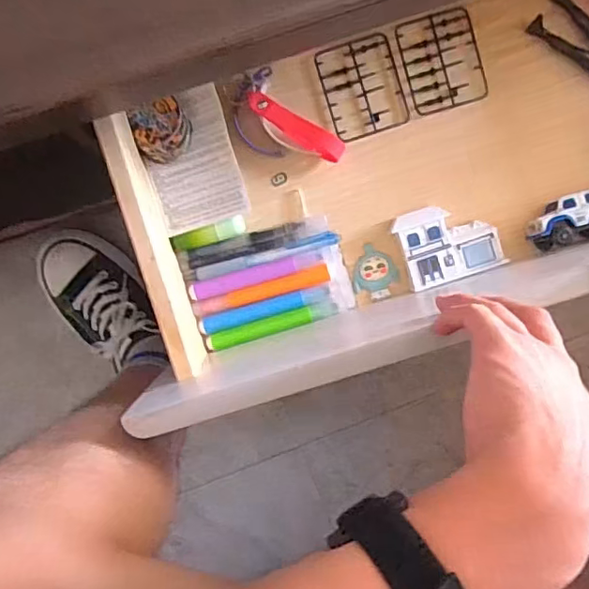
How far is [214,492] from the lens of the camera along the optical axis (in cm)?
74.8

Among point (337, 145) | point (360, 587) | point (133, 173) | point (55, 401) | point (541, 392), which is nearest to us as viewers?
point (360, 587)

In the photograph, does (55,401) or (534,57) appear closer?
(534,57)

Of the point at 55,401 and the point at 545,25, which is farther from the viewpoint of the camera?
the point at 55,401

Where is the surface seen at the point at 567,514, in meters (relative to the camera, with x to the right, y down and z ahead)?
(0.106, 0.085, 0.216)

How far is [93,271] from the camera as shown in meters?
0.67

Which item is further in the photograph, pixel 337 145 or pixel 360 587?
pixel 337 145

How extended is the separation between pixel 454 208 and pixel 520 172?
71 mm

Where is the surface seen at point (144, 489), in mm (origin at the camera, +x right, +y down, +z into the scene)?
(-99, 129, 370)

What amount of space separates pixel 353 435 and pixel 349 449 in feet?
0.06

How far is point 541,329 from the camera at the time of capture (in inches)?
12.44

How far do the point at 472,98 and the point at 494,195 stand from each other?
91mm

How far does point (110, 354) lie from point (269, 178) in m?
0.29

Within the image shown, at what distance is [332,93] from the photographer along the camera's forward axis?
0.51 metres

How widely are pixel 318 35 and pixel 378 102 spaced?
8.2 cm

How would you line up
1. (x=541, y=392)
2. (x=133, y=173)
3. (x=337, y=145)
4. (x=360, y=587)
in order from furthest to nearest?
(x=337, y=145)
(x=133, y=173)
(x=541, y=392)
(x=360, y=587)

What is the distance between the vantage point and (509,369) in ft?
0.86

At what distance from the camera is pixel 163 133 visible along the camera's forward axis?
18.30 inches

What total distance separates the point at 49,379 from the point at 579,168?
26.08 inches

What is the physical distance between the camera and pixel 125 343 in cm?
62.6

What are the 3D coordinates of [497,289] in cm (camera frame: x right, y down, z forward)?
(18.5, -0.5, 51.0)

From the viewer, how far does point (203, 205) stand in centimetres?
49.0

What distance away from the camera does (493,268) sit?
1.694 feet
